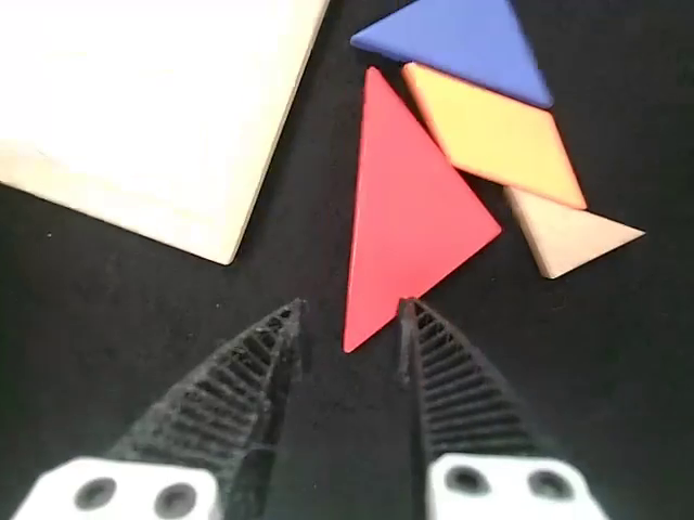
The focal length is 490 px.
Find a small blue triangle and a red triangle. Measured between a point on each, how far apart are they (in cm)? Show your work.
Small blue triangle: pixel (471, 40), depth ≈ 15.5 cm
Red triangle: pixel (423, 222), depth ≈ 16.7 cm
Gap across the image ≈ 5.8 cm
Depth gap = 16.7 - 15.5 = 1.2 cm
Straight-line distance = sqrt(gap across the image^2 + depth gap^2) = sqrt(5.8^2 + 1.2^2) = 5.9 cm
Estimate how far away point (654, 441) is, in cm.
19.2
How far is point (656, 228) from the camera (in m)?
0.177
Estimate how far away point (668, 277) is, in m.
0.181
